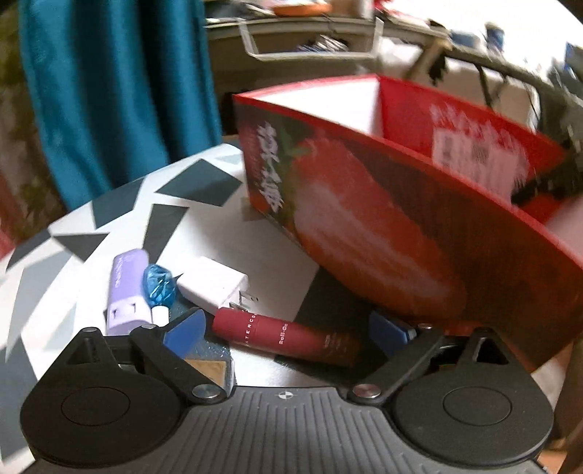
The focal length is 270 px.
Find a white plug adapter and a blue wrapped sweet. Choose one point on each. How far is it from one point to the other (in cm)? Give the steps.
White plug adapter: at (215, 286), depth ~ 19.6 cm
Blue wrapped sweet: at (159, 284), depth ~ 20.1 cm
Gap in the image plane ~ 5.0 cm
Depth gap = 20.1 - 19.6 = 0.5 cm
Distance = sqrt(gap in the image plane**2 + depth gap**2) = sqrt(5.0**2 + 0.5**2) = 5.0 cm
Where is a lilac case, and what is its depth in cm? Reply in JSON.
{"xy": [128, 288], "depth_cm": 19.5}
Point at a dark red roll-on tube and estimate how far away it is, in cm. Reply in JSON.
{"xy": [288, 337], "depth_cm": 16.3}
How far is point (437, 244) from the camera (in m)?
0.12
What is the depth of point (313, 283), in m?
0.22
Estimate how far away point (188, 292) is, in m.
0.20
